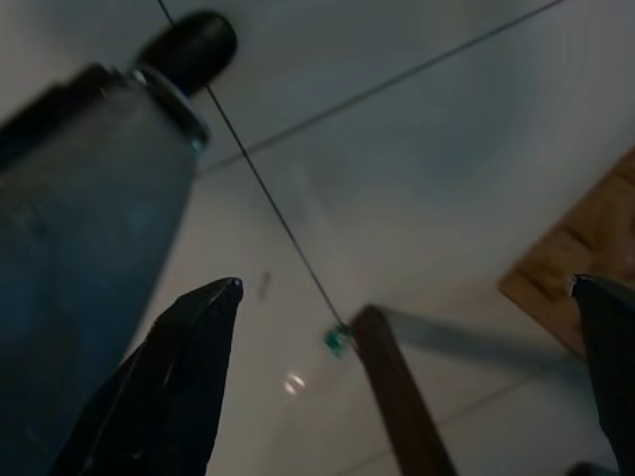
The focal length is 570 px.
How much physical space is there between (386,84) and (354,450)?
60.3 cm

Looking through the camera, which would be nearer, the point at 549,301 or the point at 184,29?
the point at 184,29

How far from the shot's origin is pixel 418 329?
0.862 metres

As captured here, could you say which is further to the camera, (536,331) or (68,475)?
(536,331)

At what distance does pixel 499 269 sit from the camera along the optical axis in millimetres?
837

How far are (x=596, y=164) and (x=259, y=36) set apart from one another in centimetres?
51.3

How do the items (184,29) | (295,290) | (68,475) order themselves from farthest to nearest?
(295,290) > (184,29) > (68,475)

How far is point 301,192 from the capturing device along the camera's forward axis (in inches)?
28.41

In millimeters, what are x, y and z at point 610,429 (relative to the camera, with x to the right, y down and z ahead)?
(52, 34, 97)

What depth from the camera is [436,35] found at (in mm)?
642

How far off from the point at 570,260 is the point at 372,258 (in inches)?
12.26

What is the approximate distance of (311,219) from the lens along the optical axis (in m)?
0.746

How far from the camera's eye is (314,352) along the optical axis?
85.3 centimetres

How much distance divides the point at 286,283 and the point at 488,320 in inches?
12.89

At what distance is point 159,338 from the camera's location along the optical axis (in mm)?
88

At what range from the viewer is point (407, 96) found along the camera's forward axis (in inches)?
26.63

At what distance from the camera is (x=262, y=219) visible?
0.735 metres

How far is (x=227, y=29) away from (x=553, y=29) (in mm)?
400

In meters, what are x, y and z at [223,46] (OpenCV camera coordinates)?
(-0.100, -0.205, 0.601)

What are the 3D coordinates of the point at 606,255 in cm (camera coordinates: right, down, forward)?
(44.3, 2.7, 83.3)

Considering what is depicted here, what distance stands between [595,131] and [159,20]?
0.589 metres

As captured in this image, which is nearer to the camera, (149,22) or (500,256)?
(149,22)

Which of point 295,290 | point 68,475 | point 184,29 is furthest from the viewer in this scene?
point 295,290
